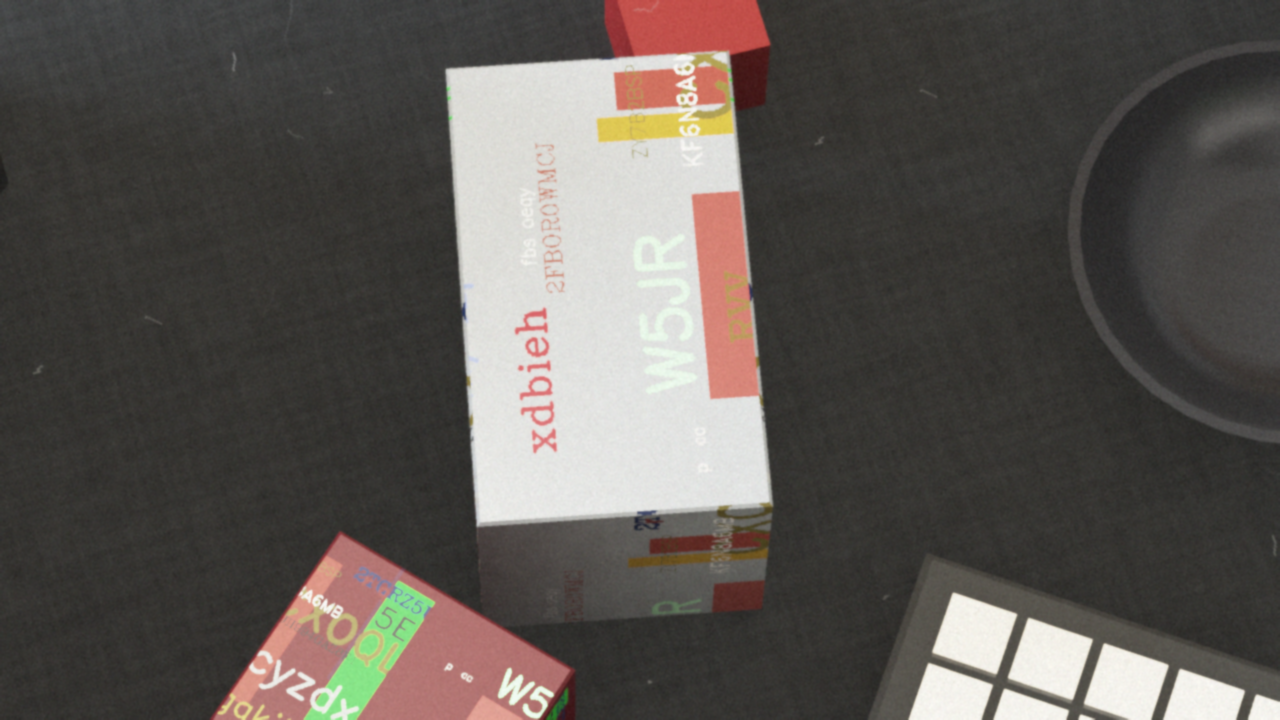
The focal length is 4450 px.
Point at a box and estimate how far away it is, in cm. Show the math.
Pixel: (609, 339)
Endpoints: (593, 59), (631, 617)
Size in the image = √((631 - 593)² + (617 - 59)²) = 559 px
Physical size ≈ 13.5 cm
Distance from the camera = focal length × physical size / size in the image = 4450 × 13.5 / 559 = 107.5 cm
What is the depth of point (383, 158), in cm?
113.2
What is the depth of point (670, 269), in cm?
104.3
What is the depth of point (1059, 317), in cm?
111.7
